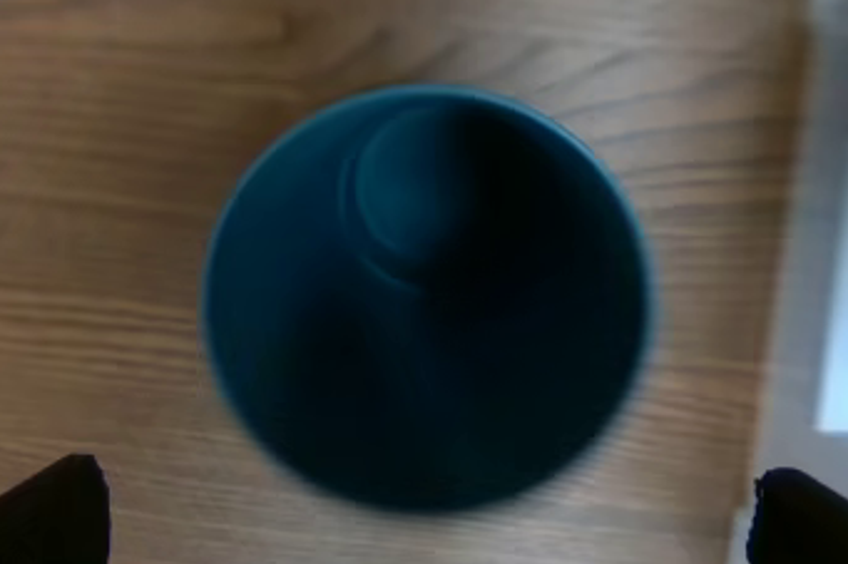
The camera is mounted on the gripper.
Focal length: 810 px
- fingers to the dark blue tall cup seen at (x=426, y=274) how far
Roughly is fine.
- 21 cm
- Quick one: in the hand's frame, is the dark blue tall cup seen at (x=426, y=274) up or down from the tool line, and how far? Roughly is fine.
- down: 8 cm
